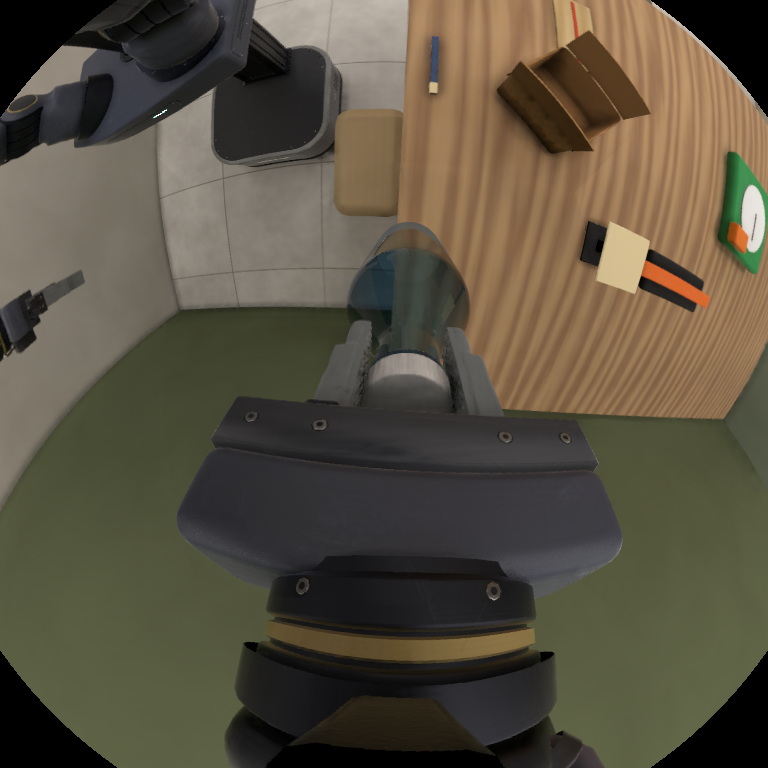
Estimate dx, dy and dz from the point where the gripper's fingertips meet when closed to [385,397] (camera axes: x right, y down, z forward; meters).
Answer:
(-0.013, 0.032, -0.040)

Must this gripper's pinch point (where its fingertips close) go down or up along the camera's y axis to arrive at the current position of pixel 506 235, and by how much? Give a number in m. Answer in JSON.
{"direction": "up", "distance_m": 0.256}

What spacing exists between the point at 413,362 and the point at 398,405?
0.020 metres

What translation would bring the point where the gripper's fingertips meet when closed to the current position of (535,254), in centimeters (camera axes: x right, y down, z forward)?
(28.7, -23.1, 30.1)

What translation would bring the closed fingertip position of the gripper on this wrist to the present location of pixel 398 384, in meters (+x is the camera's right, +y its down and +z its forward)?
(-0.008, 0.026, -0.045)

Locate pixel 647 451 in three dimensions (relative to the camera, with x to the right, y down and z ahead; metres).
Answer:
(0.884, 0.226, 0.631)

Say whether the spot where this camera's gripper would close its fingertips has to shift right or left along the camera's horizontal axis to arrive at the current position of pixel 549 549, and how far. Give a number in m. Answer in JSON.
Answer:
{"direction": "right", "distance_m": 0.021}

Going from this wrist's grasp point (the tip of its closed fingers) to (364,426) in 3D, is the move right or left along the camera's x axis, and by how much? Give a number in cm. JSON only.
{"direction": "left", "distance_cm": 1.9}

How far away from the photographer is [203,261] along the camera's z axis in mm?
1190

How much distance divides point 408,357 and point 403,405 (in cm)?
2.1

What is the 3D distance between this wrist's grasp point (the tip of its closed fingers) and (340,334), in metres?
0.985

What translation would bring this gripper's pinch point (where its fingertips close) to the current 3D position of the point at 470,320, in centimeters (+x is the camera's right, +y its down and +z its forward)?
(17.0, -10.8, 40.7)

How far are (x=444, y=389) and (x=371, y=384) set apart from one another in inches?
1.21

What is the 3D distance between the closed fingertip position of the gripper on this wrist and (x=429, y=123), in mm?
463

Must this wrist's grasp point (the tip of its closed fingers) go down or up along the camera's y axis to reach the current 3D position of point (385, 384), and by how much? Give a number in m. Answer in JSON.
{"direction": "down", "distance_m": 0.026}

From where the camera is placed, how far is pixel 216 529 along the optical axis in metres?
0.046

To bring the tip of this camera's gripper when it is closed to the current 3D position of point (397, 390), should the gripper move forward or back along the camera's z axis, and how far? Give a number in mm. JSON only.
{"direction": "back", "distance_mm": 43}

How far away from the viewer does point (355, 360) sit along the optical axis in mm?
122

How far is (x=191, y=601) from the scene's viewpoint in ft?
1.057

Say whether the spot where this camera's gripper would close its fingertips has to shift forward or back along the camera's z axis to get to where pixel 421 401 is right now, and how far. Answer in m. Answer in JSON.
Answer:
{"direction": "back", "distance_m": 0.040}
